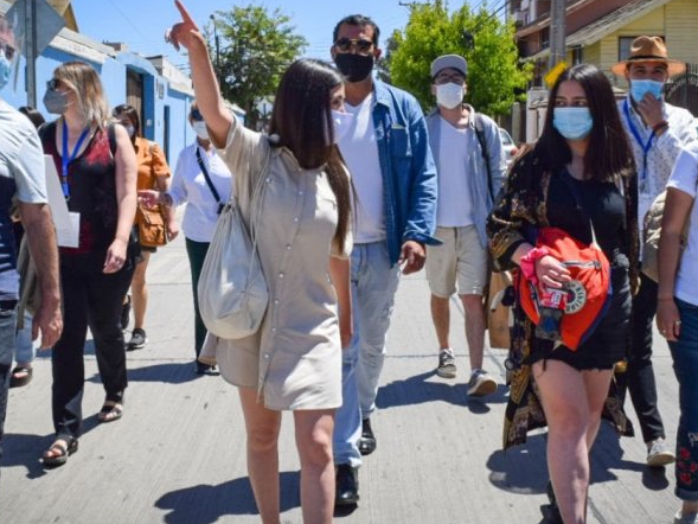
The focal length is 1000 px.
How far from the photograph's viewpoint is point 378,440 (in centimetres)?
553

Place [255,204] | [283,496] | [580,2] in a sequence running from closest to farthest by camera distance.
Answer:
[255,204]
[283,496]
[580,2]

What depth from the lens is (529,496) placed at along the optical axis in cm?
463

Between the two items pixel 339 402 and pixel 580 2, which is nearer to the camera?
pixel 339 402

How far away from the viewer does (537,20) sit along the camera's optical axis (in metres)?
56.7

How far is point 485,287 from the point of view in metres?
6.32

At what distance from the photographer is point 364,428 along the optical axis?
5376mm

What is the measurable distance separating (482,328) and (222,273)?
3275 mm

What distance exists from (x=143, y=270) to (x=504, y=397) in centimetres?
307

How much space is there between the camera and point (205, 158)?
23.4 feet

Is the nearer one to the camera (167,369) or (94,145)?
(94,145)

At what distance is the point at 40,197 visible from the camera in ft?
12.5

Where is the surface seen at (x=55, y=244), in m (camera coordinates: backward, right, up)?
(-3.93, -1.15, 0.07)

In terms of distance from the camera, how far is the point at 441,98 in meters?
6.31

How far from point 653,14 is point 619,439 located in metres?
44.0

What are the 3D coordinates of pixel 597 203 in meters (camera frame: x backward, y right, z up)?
(-3.81, 0.95, 0.22)

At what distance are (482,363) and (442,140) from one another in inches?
63.0

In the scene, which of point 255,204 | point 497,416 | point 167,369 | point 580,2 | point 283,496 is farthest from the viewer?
point 580,2

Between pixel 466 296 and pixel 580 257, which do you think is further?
pixel 466 296

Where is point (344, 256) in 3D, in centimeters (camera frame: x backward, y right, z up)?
(-372, -2, 2)

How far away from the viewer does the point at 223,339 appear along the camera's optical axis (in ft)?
11.9

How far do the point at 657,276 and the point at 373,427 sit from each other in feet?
7.19

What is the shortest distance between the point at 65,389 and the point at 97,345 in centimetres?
47
